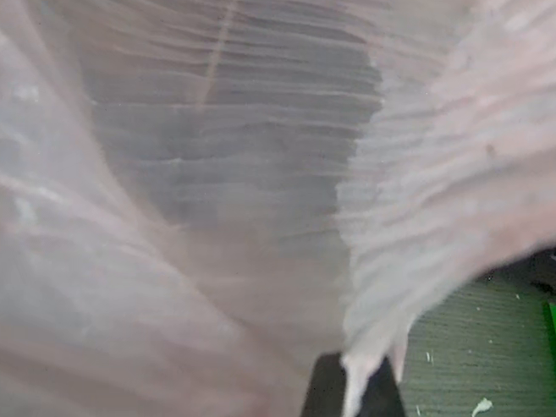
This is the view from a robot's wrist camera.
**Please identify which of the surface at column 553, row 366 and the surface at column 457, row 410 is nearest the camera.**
the surface at column 457, row 410

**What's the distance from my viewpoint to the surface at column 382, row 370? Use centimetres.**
about 10 cm

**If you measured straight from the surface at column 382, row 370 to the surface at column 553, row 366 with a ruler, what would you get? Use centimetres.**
about 27 cm

